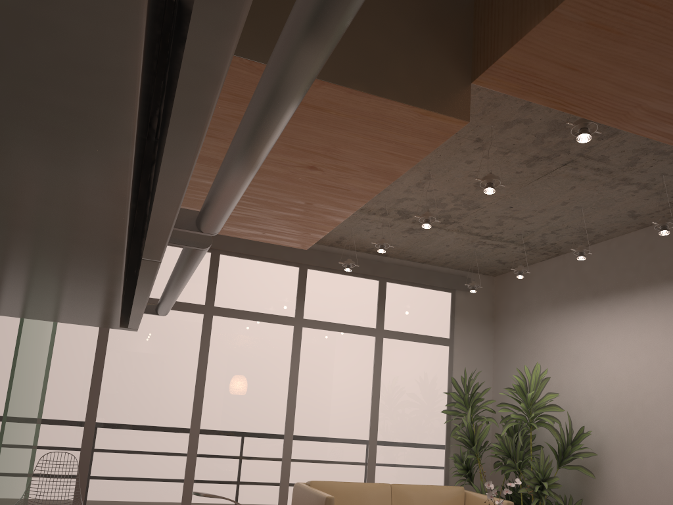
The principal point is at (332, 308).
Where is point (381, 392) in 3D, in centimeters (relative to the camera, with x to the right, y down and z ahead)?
(58, 99, 685)

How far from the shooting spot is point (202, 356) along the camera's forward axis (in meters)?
6.18

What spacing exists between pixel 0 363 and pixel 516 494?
5.33m

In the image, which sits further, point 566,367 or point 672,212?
point 566,367

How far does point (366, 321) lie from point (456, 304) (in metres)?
1.29

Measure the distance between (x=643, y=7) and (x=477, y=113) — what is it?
1.87 metres

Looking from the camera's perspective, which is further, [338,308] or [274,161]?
[338,308]

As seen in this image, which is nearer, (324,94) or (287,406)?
(324,94)

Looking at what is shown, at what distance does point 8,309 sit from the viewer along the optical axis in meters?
0.94

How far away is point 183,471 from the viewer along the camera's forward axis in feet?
19.5

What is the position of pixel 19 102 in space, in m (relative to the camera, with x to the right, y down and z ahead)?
(-0.15, -0.10, 0.27)

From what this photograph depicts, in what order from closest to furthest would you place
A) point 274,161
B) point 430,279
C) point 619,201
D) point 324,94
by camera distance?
point 324,94 → point 274,161 → point 619,201 → point 430,279

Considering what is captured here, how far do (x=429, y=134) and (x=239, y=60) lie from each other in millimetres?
867

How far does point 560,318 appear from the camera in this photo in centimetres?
643

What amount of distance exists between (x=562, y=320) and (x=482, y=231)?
143 centimetres

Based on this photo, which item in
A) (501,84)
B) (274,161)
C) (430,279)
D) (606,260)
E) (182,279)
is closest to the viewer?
(182,279)

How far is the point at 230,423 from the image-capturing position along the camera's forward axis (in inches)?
244

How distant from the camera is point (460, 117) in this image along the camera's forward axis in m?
2.35

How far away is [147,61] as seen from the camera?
313 millimetres

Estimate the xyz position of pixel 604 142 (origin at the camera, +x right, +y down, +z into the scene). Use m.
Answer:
(1.87, -1.14, 3.99)

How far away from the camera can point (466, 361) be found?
24.1 ft

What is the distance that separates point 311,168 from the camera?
115 inches

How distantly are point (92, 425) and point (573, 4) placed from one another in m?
5.39
